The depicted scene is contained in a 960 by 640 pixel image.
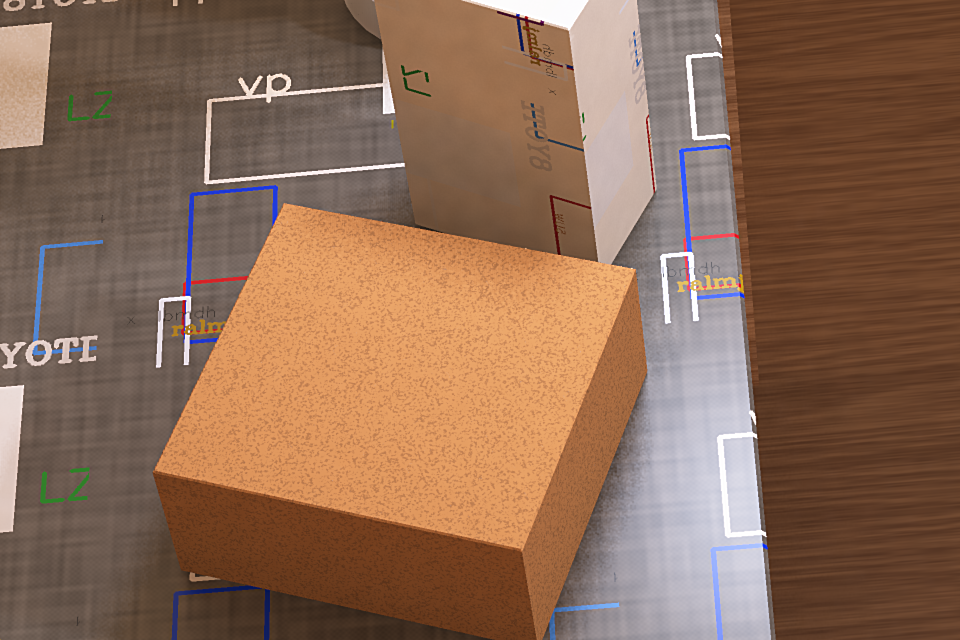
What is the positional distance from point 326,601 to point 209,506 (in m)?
0.072

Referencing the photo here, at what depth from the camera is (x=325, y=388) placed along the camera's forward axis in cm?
156.7

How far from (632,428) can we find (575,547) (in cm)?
7.4

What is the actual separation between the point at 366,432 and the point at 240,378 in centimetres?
6.6

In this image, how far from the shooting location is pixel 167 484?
155.1cm

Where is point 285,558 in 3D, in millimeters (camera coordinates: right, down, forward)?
(-85, 104, 1566)

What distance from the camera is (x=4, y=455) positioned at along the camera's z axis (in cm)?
165.7

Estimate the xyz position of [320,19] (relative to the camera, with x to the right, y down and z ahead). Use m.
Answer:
(-0.081, -0.152, 1.818)

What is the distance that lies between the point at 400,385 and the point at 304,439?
49 millimetres

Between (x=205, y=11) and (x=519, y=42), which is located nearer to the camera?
(x=519, y=42)

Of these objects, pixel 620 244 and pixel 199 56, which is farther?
pixel 199 56

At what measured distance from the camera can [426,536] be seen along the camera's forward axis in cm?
151.5

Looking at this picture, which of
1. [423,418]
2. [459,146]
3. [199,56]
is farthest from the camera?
[199,56]

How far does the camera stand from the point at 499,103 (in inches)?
63.73

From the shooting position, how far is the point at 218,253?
5.654 ft

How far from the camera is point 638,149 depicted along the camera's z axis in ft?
5.510

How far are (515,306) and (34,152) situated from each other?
0.316 m

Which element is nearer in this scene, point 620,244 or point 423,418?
point 423,418

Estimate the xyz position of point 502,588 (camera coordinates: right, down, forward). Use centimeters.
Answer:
(1.0, 11.4, 152.6)

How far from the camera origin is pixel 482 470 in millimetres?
1528

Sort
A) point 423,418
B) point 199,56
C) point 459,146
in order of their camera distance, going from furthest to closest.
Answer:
1. point 199,56
2. point 459,146
3. point 423,418

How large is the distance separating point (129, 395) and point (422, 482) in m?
0.203

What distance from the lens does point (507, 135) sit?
1.634 meters
